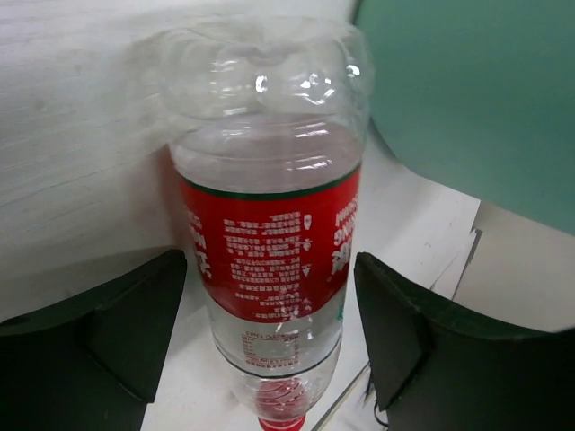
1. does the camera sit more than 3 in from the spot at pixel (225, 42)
yep
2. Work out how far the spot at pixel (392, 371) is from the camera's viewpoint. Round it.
4 in
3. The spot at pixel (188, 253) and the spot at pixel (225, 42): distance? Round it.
3 in
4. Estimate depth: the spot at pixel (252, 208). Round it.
4 in
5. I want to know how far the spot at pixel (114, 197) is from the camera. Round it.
5 in
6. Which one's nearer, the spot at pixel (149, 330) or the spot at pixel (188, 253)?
the spot at pixel (149, 330)
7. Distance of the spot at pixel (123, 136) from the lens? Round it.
4 in
